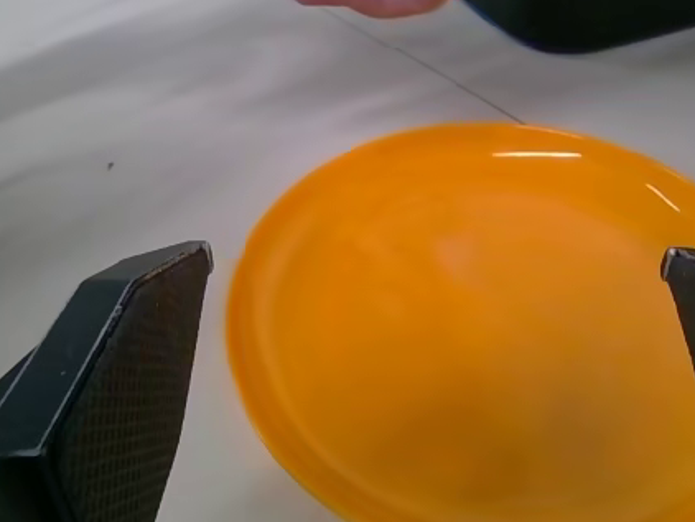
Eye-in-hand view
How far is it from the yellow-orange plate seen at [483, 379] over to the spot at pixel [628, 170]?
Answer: 118 mm
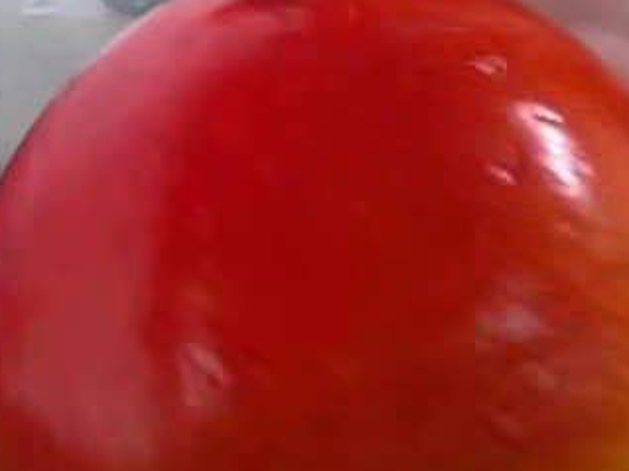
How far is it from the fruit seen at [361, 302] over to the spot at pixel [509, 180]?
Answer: 14 mm
